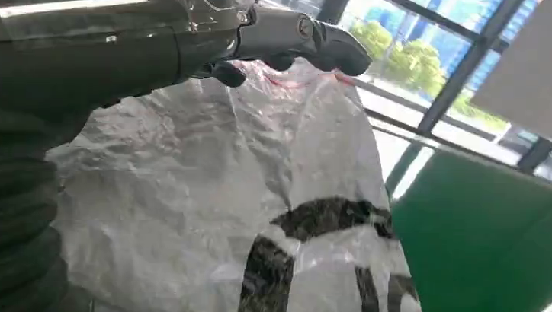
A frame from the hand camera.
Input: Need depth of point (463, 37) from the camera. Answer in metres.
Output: 2.84 metres
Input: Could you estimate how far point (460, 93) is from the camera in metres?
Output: 3.06 metres
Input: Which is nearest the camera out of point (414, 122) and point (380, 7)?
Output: Point (380, 7)
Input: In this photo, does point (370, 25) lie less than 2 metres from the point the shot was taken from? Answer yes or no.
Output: No
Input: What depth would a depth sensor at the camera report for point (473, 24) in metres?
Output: 2.77 metres
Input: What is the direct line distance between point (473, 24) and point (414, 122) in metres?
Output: 0.99 metres
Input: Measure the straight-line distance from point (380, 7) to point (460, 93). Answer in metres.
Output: 1.15 metres
